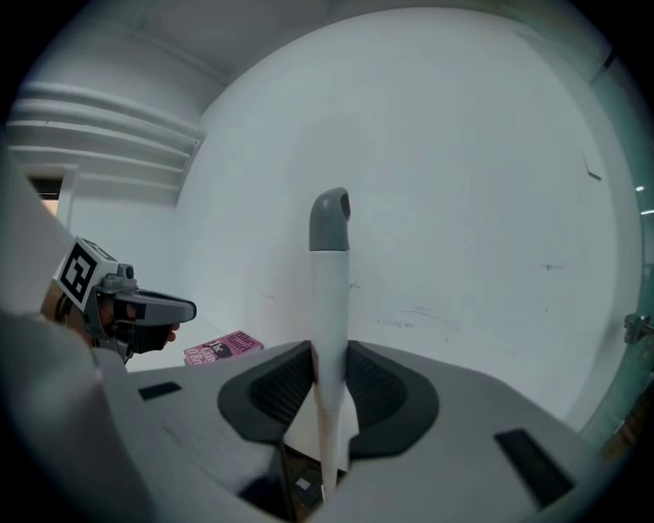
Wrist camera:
**Question:** Does the broom seen at (330,297) lie beyond 2 in of the camera? Answer yes or no.
**Answer:** Yes

**Question:** Kindly provide the distance between the broom seen at (330,297) and the point at (454,299). Use inches. No need to be exact. Leave out the unit.
**Answer:** 13

**Question:** I'd like the distance from the camera to the point at (435,208). Use inches. No need to be exact. Leave out the unit.
**Answer:** 11

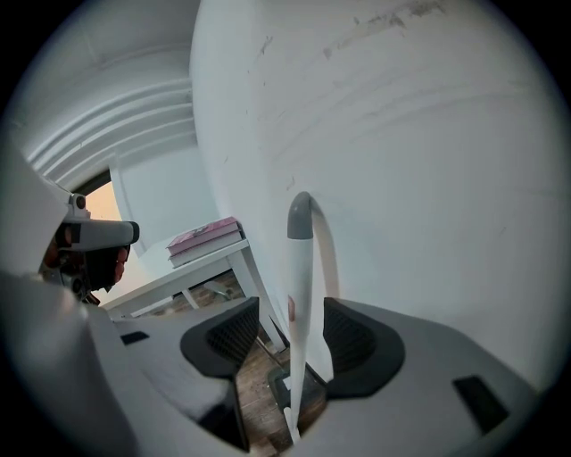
**Question:** Does the broom seen at (299,260) lie beyond 7 in of the camera? Answer yes or no.
**Answer:** No

**Question:** Kindly provide the distance between the point at (349,124) and the broom seen at (299,260). Use inches. No need to be exact. Leave out the unit.
**Answer:** 4

**Question:** I'd like the distance from the camera to the point at (226,215). Use inches. No need to be exact. Leave out the unit.
**Answer:** 28

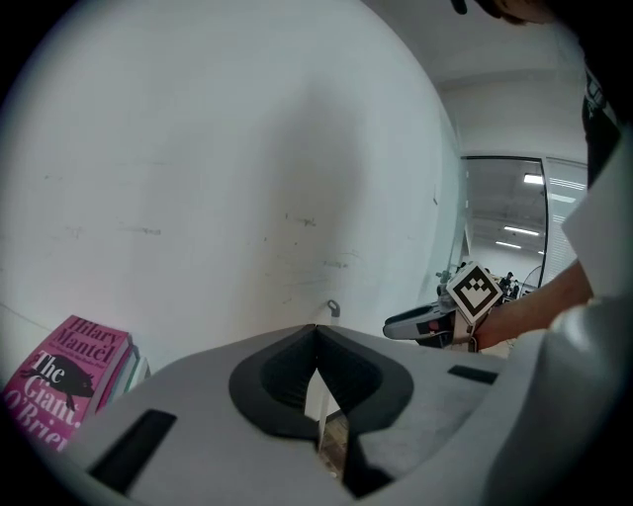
**Question:** Does the wall seen at (248,147) lie beyond 20 in of the camera? Answer yes or no.
**Answer:** No

**Question:** Kindly provide the distance between the point at (236,205) and the wall seen at (248,147). Use inches. No need to be exact. Leave out the unit.
**Answer:** 4

**Question:** I'd like the distance from the camera to the point at (421,322). Use inches. No need to be exact. Leave out the unit.
**Answer:** 8

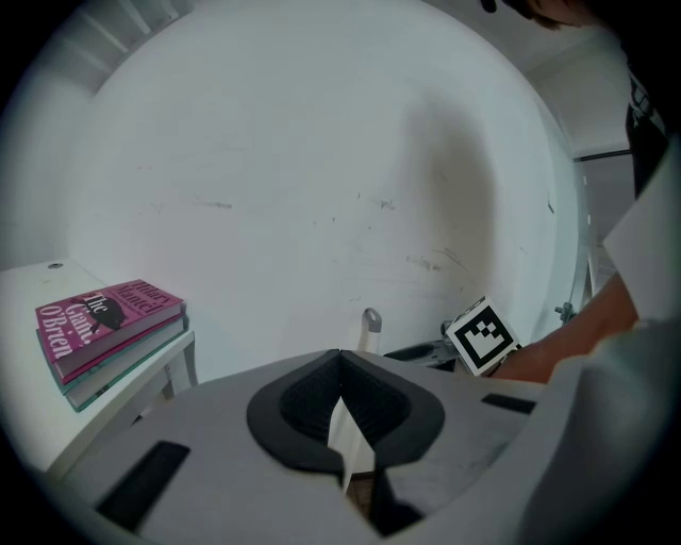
**Question:** Does the broom seen at (370,318) lie beyond 7 in of the camera? Answer yes or no.
**Answer:** Yes

**Question:** Kindly provide the distance between the point at (479,313) and the broom seen at (370,318). Use inches. No need to be exact. Leave out the unit.
**Answer:** 7

**Question:** I'd like the distance from the camera to the point at (294,205). Use inches. No need to be exact. Leave out the unit.
**Answer:** 10

